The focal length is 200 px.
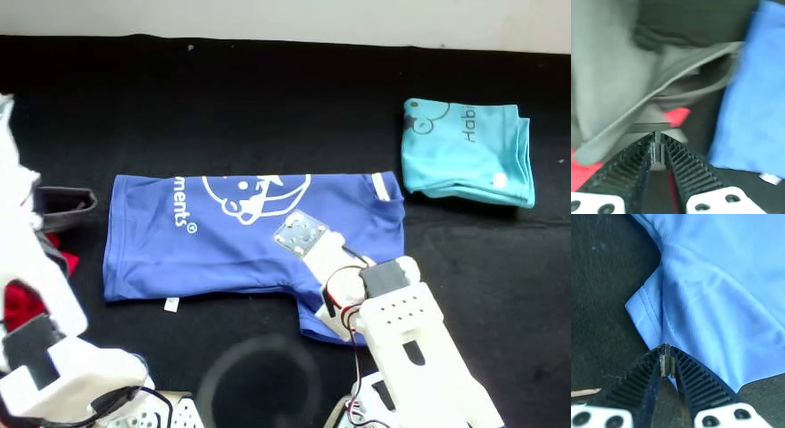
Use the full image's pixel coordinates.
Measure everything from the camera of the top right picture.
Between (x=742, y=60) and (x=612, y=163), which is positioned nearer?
(x=612, y=163)

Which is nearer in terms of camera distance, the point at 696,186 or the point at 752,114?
the point at 696,186

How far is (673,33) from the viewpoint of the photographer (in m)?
0.21

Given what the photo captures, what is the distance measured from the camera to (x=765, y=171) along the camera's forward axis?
8.47 inches

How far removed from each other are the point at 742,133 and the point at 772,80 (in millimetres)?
62

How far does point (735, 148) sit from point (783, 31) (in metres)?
0.13

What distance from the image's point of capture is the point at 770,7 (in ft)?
0.63

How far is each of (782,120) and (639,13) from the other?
0.19 metres

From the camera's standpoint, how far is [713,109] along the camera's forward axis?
0.710 feet

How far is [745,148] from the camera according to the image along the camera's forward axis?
0.703 ft

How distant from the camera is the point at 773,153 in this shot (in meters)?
0.21

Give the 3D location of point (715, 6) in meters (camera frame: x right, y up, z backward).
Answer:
(0.038, 0.101, -0.202)

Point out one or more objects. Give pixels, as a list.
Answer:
- grey shirt (606, 67)

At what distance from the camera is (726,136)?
215mm

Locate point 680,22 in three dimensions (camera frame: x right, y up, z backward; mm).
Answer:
(3, 88, -211)

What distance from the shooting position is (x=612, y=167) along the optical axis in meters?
0.09

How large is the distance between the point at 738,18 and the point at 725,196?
7.08 inches
